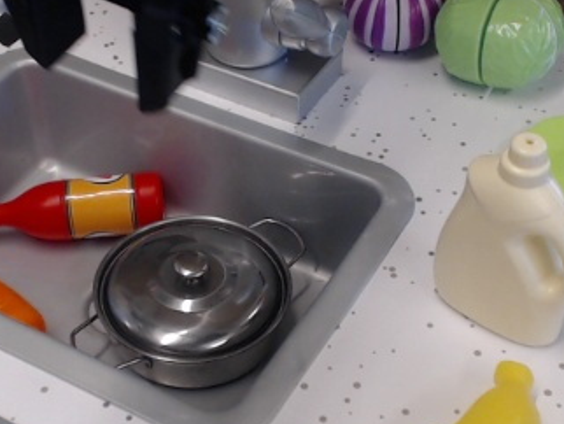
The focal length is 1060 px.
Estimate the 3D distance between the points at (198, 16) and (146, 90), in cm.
4.1
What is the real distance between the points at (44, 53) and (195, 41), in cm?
6.4
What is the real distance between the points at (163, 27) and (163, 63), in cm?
1.6
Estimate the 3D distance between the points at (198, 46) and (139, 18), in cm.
3.5
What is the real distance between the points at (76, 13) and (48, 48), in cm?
1.9
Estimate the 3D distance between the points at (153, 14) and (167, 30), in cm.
0.8
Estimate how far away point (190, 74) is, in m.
0.40
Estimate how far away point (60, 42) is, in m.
0.42
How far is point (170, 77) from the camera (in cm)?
39.5
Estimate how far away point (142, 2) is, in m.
0.36
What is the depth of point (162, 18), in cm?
35.6
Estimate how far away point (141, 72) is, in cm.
38.1
